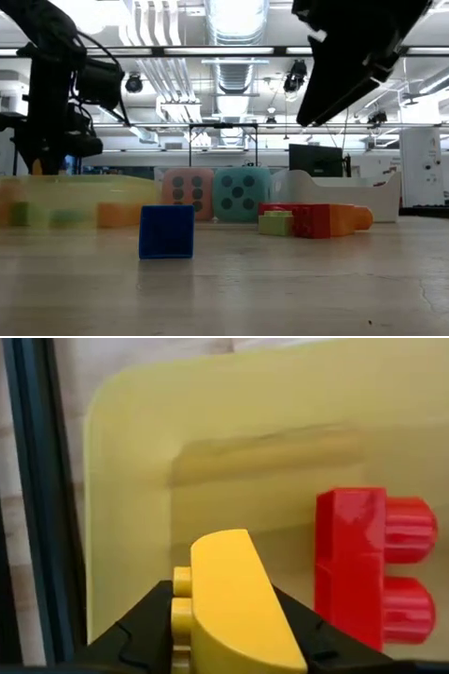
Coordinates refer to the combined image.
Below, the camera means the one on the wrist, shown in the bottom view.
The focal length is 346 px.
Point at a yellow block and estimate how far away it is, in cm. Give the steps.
Pixel: (241, 617)
Edge pixels: (172, 625), (289, 625)
Span in the image = 289 − 172 = 117 px
Physical span ≈ 2.5 cm
Depth = focal length × physical span ÷ span in the image = 346 × 2.5 ÷ 117 = 7.4 cm
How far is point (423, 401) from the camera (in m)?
0.145
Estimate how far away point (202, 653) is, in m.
0.070
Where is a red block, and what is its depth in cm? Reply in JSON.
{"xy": [375, 564], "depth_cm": 12.5}
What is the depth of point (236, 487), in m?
0.171
